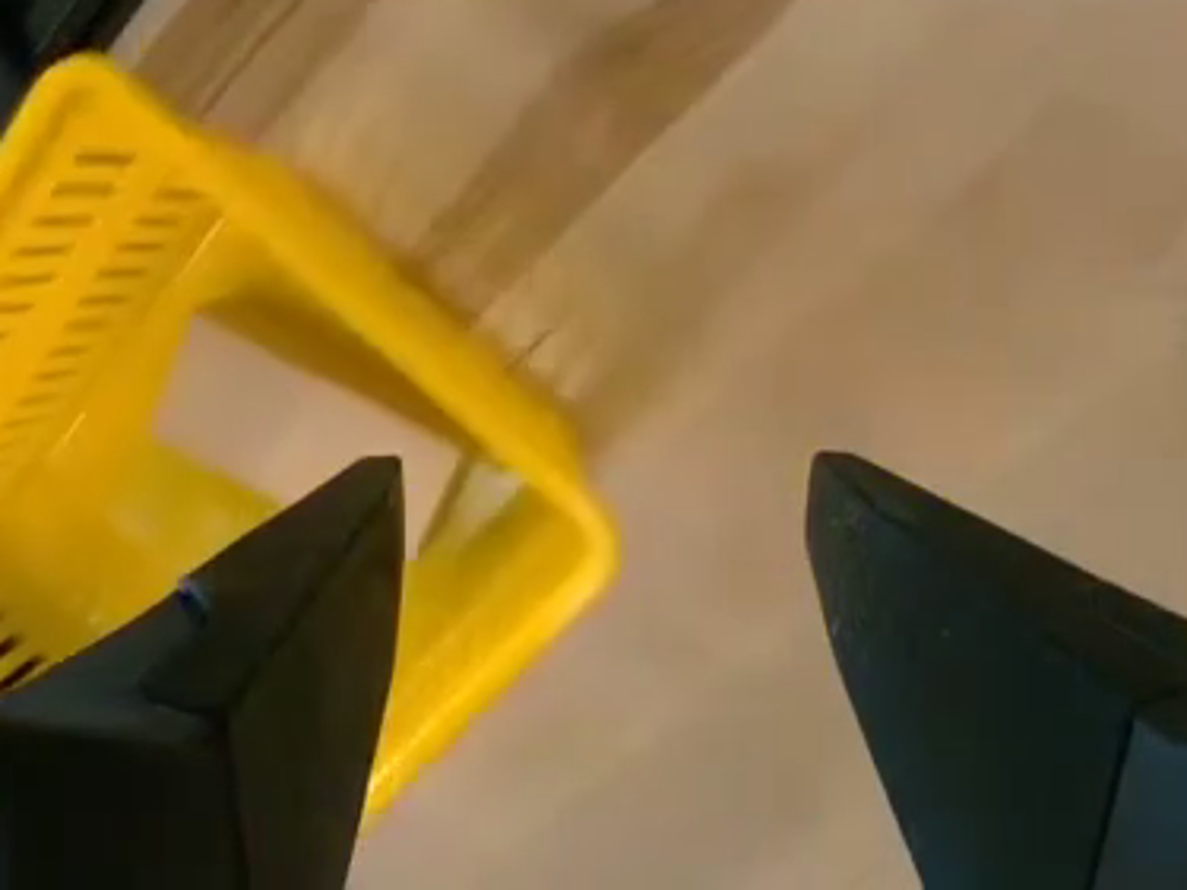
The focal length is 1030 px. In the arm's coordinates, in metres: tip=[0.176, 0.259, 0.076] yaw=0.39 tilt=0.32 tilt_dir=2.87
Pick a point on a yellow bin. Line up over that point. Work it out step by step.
Yellow bin: at (49, 353)
Spot straight below the gripper: (703, 360)
Error right in the image ≈ -0.128 m
Error up in the image ≈ 0.001 m
Image right, in the arm's axes = (cos(yaw), sin(yaw)) = (cos(0.39), sin(0.39)) = (0.925, 0.380)
Image up, in the arm's axes = (-sin(yaw), cos(yaw)) = (-0.380, 0.925)
Move = error right × image right + error up × image up = -0.128 × (0.925, 0.380) + 0.001 × (-0.380, 0.925) = (-0.119, -0.048) m
Goal = tip + move = (0.176, 0.259) + (-0.119, -0.048) = (0.057, 0.211) m
Distance to move = √((-0.119)² + (-0.048)²) = 0.128 m
Lined up before the move (within 0.02 m)? 0.128 ≥ 0.02, so no
